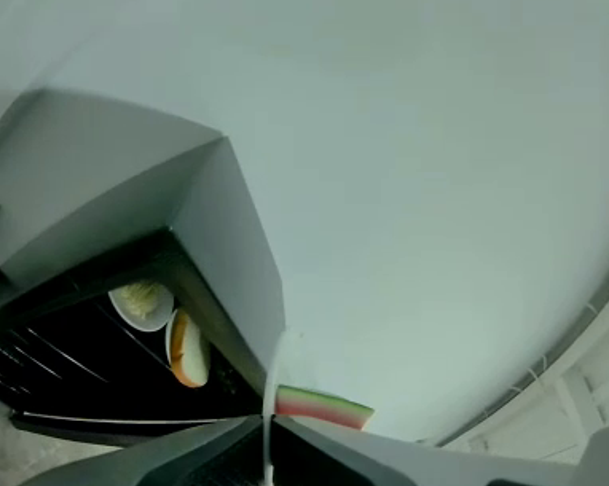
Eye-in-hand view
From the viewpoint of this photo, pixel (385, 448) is 0.059 m away.
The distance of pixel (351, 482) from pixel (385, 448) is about 0.016 m.
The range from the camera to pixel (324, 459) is 0.060 m.
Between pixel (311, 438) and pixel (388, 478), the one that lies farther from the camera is pixel (311, 438).
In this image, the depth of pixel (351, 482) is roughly 0.049 m.
